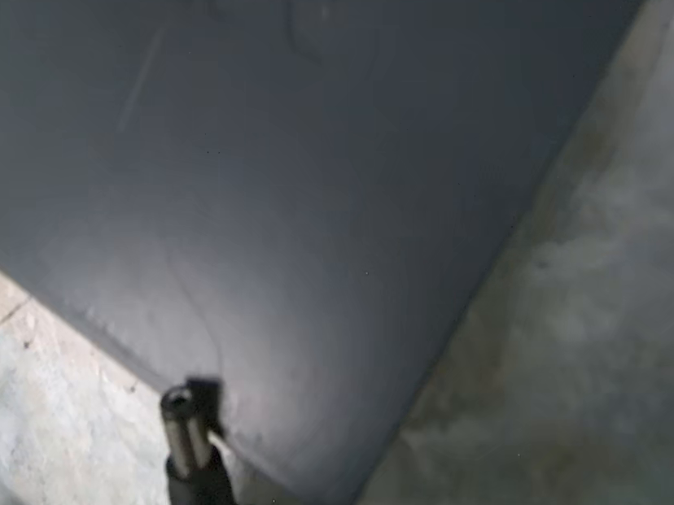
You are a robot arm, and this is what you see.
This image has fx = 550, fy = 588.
What's the camera's distance to pixel (215, 97) in millimetres? A rough figure will do.
77 millimeters
Pixel (505, 268) — depth in millimetres? A rough figure will do.
85 millimeters
What's the z-distance of pixel (52, 335) from the camera in millimetres? A rough figure will do.
107 millimeters
Range to pixel (16, 297) in millimetres? A rough figure will do.
108 millimeters
Range to pixel (221, 191) in millimetres? A rough figure will do.
80 millimeters
Depth of pixel (400, 166) from the viewer in millimetres? A rough figure will do.
77 millimeters
distance camera pixel (667, 167)
Use millimetres. A rough figure will do.
79 millimeters
